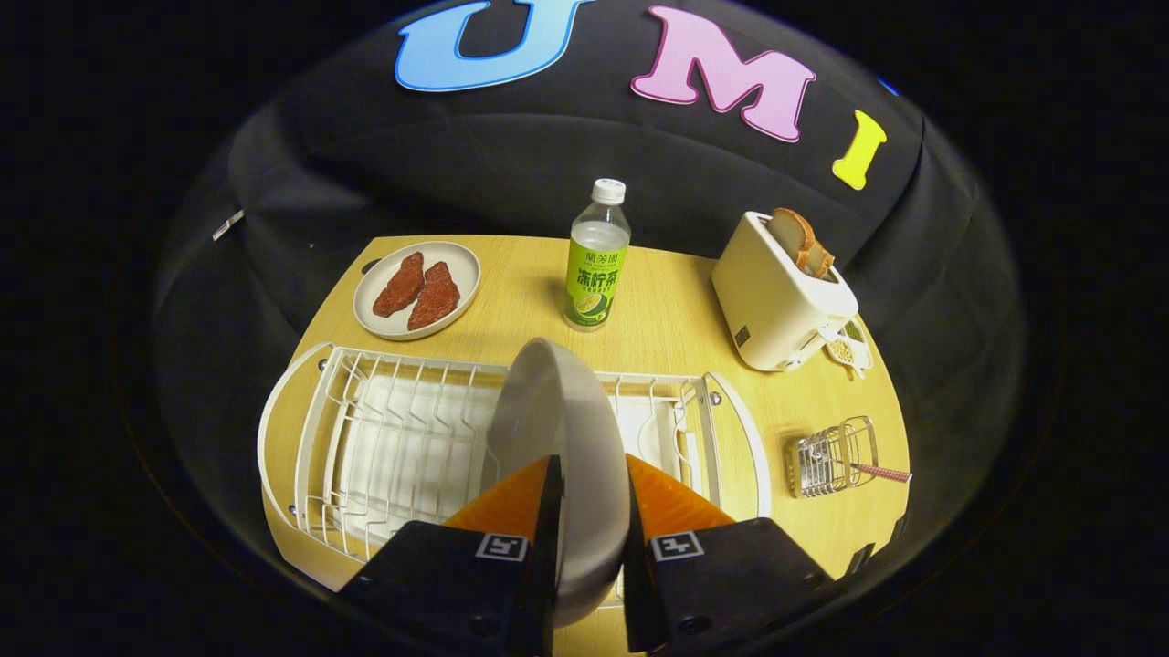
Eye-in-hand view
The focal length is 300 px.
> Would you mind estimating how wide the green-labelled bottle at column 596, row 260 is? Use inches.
2.2 inches
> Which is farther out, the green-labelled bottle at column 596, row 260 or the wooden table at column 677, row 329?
The wooden table
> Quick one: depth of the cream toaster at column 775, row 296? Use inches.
12.0 inches
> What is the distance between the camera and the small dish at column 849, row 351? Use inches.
15.3 inches
